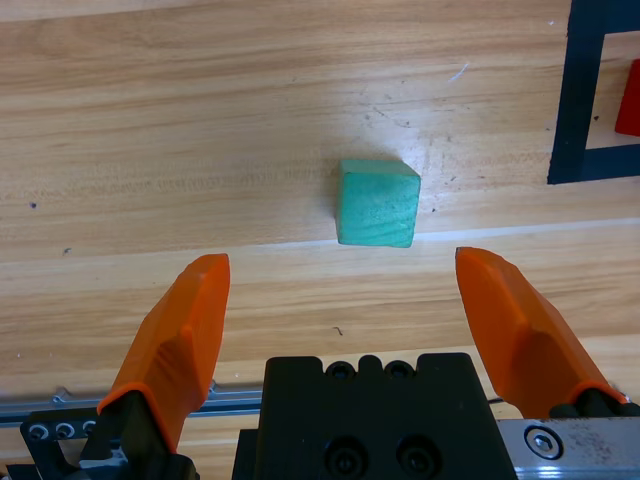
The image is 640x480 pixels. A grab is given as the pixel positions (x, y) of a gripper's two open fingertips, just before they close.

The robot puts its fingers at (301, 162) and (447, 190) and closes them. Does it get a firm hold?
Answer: Yes

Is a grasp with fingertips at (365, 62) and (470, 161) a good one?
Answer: No

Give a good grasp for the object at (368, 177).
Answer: [[319, 192], [424, 200]]

